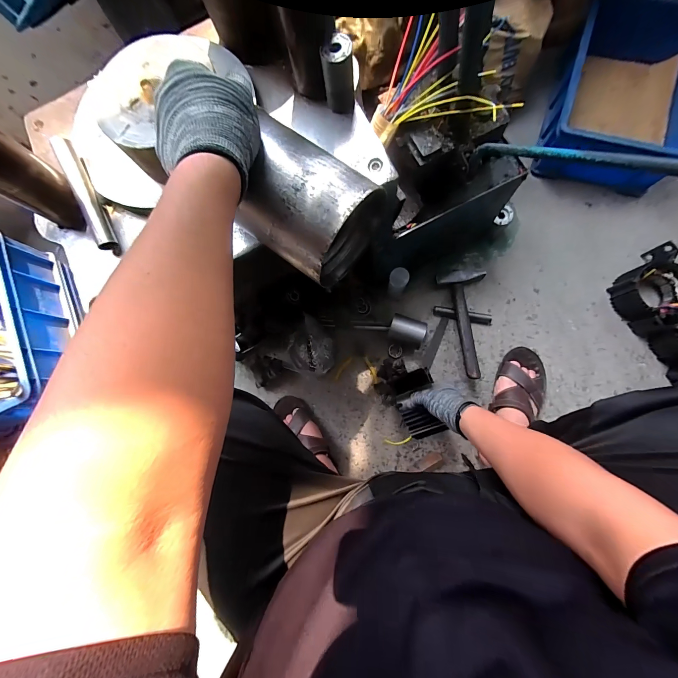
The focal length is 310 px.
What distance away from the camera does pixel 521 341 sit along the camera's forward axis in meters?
0.80

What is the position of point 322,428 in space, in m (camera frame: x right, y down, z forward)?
(-0.041, 0.228, 0.795)

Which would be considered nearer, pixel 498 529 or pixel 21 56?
pixel 498 529

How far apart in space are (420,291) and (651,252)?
568 millimetres

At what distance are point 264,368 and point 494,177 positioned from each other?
0.65 metres

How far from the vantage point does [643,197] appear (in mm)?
815

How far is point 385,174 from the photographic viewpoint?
1.357 ft

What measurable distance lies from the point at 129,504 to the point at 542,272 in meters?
0.94

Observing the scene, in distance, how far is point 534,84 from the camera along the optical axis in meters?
0.93

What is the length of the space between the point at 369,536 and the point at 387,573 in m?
0.03

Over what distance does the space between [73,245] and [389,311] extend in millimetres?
633

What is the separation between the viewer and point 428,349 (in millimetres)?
805

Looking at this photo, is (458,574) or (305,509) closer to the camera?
(458,574)

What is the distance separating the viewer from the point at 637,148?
2.146 feet

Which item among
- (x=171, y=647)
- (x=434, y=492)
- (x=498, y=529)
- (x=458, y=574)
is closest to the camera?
(x=171, y=647)

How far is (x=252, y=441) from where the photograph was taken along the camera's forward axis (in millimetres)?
401

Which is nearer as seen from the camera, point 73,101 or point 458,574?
point 458,574

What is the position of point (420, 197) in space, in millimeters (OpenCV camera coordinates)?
(147, -257, 566)

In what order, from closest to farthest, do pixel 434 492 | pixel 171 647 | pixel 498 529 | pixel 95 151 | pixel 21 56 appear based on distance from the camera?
1. pixel 171 647
2. pixel 498 529
3. pixel 434 492
4. pixel 95 151
5. pixel 21 56

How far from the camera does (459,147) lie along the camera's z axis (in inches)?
19.84

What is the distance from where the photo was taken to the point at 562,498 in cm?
31.4

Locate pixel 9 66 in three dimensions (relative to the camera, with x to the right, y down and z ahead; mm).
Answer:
(-756, -624, 715)

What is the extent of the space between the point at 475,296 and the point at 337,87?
59.0 centimetres
